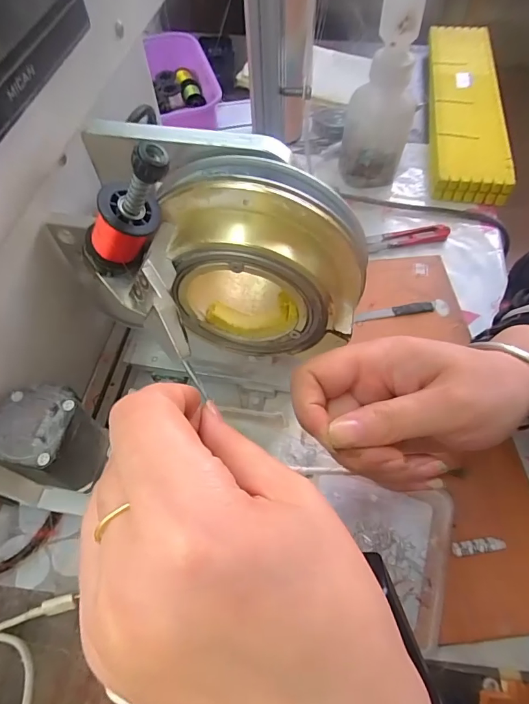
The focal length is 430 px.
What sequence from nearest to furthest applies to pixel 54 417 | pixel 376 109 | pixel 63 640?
pixel 54 417 → pixel 63 640 → pixel 376 109

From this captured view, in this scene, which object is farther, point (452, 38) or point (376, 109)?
point (452, 38)

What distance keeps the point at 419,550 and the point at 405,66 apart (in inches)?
16.46

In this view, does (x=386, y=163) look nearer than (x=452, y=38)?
Yes

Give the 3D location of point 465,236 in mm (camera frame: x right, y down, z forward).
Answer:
(211, -122, 443)

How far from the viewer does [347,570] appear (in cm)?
12.1

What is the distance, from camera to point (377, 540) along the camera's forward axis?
295 millimetres

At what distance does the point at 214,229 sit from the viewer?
0.672ft

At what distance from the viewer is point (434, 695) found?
130mm

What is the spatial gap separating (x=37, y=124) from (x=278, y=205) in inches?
4.67

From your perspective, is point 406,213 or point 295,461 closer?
point 295,461

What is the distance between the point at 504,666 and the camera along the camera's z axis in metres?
0.26

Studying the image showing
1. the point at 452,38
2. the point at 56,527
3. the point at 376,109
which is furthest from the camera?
the point at 452,38

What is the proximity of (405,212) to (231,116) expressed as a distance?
28.2 centimetres

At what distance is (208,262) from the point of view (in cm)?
20.0

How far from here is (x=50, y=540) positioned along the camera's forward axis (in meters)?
0.31

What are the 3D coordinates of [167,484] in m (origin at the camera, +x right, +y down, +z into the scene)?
(-0.024, 0.033, 0.107)

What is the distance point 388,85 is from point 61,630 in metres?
0.52

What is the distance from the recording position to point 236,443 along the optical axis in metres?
0.16

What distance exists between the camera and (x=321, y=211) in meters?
0.19

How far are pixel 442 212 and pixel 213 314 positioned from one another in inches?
13.19

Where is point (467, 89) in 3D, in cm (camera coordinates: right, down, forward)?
(26.4, -34.3, 55.2)

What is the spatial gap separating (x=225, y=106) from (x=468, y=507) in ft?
1.83
